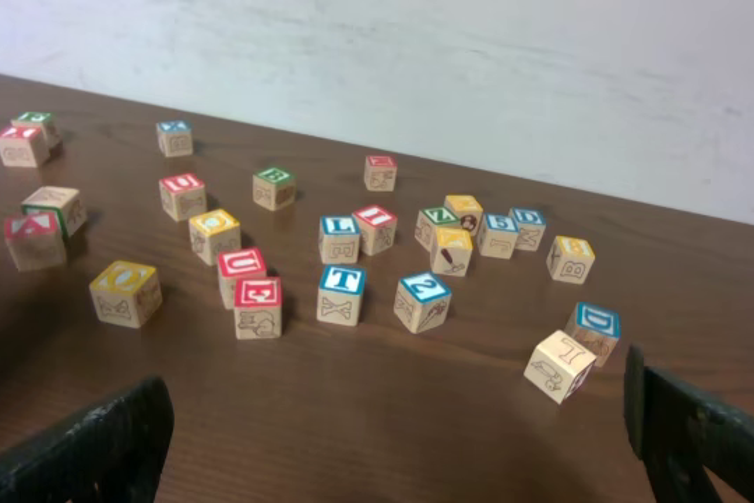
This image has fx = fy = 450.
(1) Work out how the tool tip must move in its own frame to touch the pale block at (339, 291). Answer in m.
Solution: 0.038 left / 0.084 down / 0.198 forward
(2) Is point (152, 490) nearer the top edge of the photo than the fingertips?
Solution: no
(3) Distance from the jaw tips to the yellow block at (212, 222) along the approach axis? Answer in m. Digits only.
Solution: 0.260
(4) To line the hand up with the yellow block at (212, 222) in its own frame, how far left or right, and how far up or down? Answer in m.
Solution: 0.144 left / 0.058 down
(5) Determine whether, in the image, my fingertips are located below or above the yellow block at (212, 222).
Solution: below
